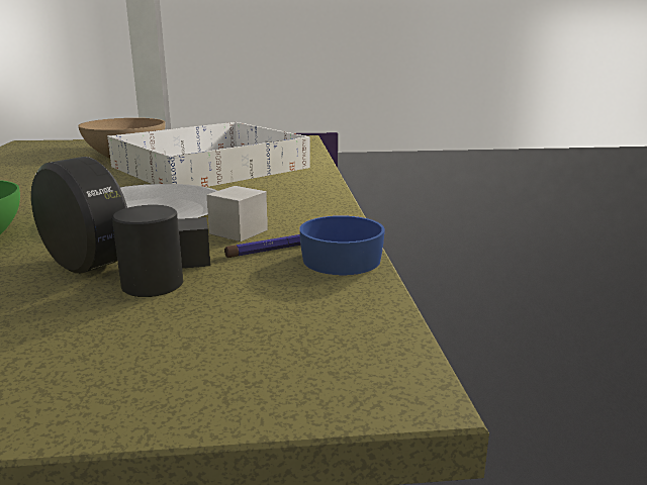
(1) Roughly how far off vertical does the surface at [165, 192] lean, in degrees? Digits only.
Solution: 65
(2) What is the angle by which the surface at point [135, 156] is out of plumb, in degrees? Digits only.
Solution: 0
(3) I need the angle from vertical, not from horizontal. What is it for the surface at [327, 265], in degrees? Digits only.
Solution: 7
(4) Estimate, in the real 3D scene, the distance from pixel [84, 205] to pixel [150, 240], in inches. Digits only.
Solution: 2
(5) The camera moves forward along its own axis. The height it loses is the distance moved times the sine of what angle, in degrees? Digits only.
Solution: 20
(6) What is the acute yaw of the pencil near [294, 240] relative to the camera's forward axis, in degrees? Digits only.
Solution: 63
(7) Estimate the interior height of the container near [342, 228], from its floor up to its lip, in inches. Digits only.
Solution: 1
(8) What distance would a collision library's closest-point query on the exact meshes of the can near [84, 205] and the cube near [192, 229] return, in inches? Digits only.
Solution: 1
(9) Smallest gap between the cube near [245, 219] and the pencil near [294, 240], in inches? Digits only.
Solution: 1
